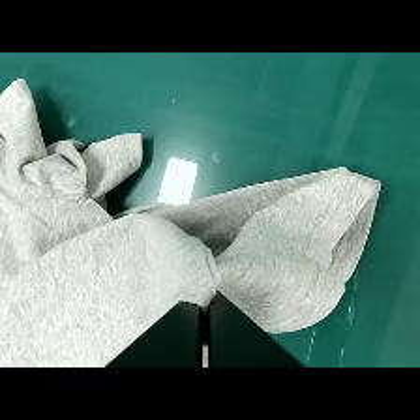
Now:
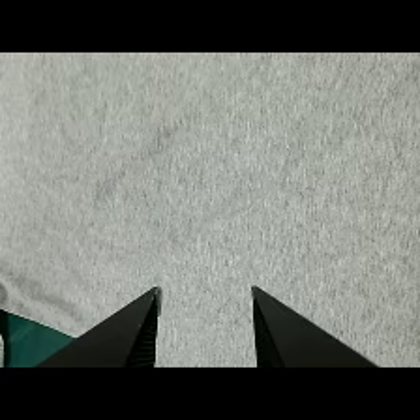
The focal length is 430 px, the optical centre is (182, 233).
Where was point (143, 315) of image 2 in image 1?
on the gripper
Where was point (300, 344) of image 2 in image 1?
on the gripper
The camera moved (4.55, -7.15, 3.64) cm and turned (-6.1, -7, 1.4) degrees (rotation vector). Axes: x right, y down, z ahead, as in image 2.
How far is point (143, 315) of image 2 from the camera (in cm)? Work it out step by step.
Match in image 1: it moves with the camera, so can't triangulate
Estimated depth ≈ 14.0 cm
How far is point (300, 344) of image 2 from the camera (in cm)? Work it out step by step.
Match in image 1: it moves with the camera, so can't triangulate
Estimated depth ≈ 11.5 cm
